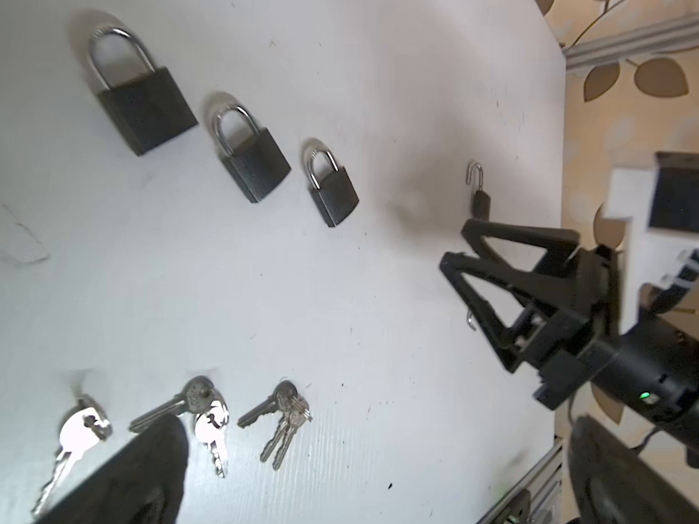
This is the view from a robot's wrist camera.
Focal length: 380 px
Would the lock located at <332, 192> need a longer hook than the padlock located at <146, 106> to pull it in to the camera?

yes

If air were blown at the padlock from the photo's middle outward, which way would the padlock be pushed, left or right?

left

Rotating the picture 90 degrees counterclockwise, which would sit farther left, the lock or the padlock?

the padlock

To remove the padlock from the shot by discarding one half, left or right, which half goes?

left

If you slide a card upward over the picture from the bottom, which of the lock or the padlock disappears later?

the padlock

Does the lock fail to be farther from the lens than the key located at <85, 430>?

no

